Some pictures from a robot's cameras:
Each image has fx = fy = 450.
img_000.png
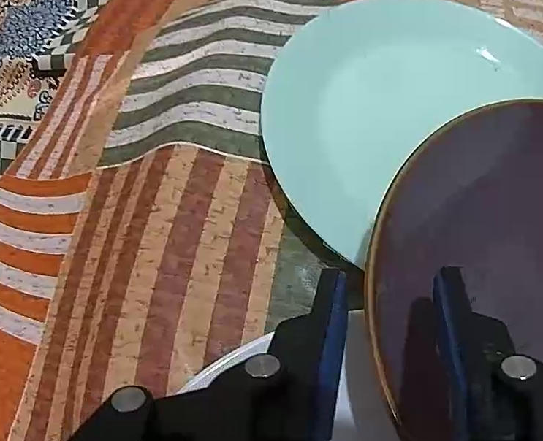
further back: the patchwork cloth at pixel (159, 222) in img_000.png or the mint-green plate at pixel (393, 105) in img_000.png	the mint-green plate
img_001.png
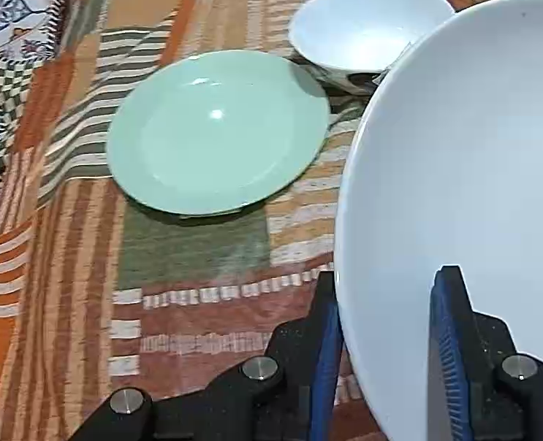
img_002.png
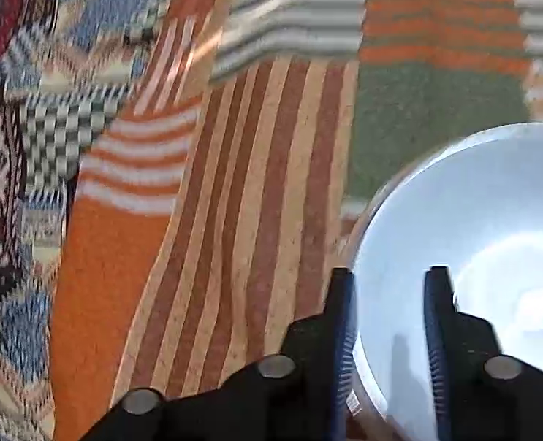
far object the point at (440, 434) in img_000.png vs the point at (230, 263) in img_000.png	the point at (230, 263) in img_000.png
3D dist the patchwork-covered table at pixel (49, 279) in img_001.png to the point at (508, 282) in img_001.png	29.4 cm
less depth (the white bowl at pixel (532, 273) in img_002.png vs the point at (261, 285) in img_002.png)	the white bowl at pixel (532, 273) in img_002.png
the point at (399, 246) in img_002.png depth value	15.4 cm
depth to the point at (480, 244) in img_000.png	14.2 cm
